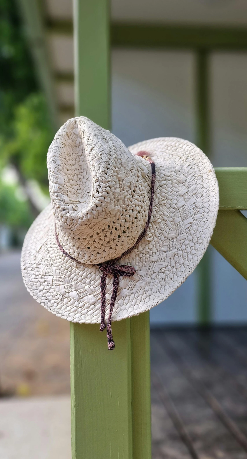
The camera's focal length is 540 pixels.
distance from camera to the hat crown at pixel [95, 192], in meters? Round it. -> 0.78
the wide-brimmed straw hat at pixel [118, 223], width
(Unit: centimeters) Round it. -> 34
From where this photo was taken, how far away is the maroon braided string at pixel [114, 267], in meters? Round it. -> 0.84
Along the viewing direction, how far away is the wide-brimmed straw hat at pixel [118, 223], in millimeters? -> 803
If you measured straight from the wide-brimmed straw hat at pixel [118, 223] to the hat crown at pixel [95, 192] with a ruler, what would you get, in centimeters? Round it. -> 6
